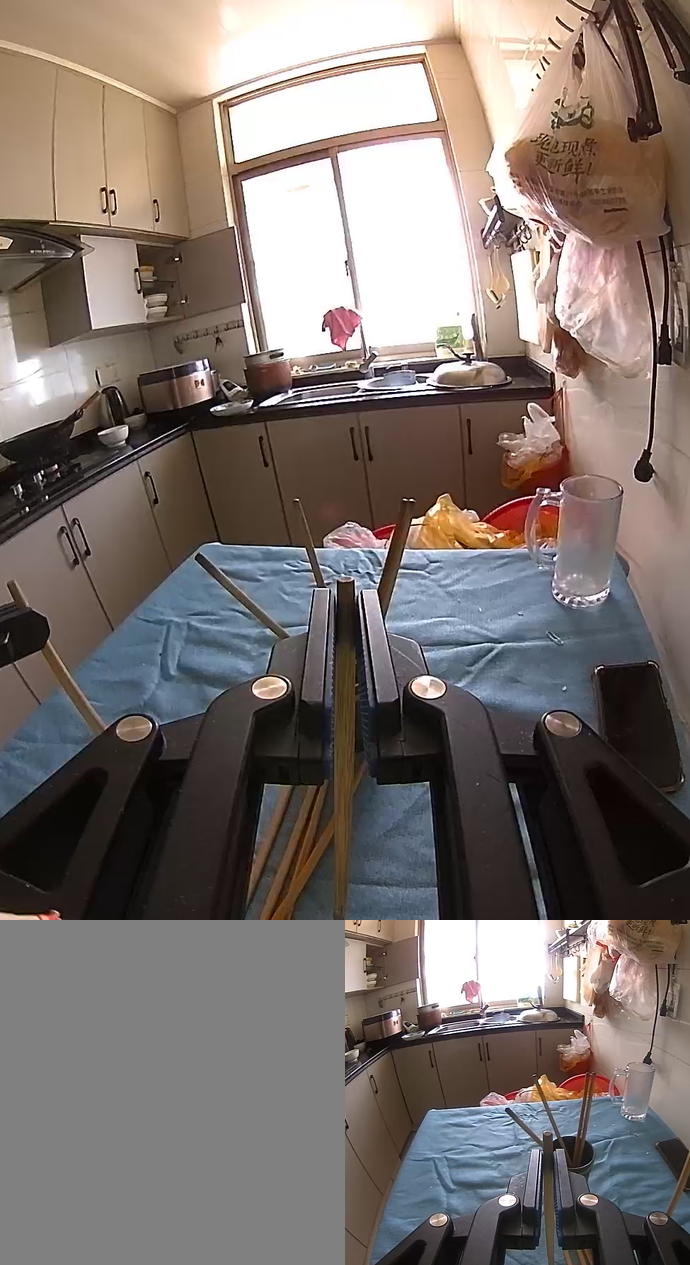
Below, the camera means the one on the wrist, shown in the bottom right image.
Q: Is it more than 0.95 m from the camera to the counter at (462, 1158)? Yes or no?
A: no
Q: nearer the camera? the surface at (513, 1129) or the surface at (535, 942)
A: surface at (513, 1129)
Q: is the surface at (683, 1138) more distant from the lens than the surface at (622, 1046)
Yes or no?
A: no
Q: Nearer to camera: the surface at (554, 1072), or the surface at (633, 939)?
A: surface at (633, 939)
Q: What's the depth to the surface at (625, 1050) (meters)?
A: 0.973
Q: How distant is the surface at (535, 942) from the counter at (462, 1158) (meters)?
A: 2.035
Q: Please compute the straight-line distance between the surface at (683, 1138) and the surface at (554, 1072). Use meters.
A: 1.149
